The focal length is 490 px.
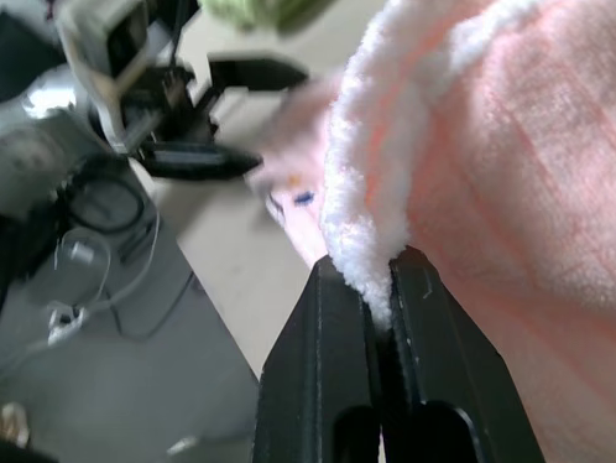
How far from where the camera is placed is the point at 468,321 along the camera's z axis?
6.8cm

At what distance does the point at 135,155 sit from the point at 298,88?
0.12 meters

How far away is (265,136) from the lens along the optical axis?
0.35 metres

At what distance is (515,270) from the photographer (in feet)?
0.29

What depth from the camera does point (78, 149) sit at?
0.34m

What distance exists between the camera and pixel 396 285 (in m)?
0.07

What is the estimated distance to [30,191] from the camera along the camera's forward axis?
0.34 metres

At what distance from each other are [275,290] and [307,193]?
0.182 feet

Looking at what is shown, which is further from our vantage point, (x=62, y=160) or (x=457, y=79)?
(x=62, y=160)

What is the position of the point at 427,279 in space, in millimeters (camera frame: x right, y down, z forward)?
(18, 7, 73)

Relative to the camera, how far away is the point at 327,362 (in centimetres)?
6.3

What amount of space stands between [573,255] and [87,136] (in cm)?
32.6

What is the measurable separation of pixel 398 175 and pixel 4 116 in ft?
1.09

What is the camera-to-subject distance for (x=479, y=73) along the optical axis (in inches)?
3.43

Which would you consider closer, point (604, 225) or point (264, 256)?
point (604, 225)

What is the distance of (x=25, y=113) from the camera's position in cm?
32.4

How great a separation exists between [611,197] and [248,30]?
0.48 metres

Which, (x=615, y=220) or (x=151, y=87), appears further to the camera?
(x=151, y=87)

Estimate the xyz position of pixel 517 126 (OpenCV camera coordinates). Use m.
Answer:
(0.037, -0.019, 0.086)

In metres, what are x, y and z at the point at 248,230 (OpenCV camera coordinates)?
(-0.037, -0.001, 0.309)

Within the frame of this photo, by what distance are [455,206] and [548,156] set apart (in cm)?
1.8
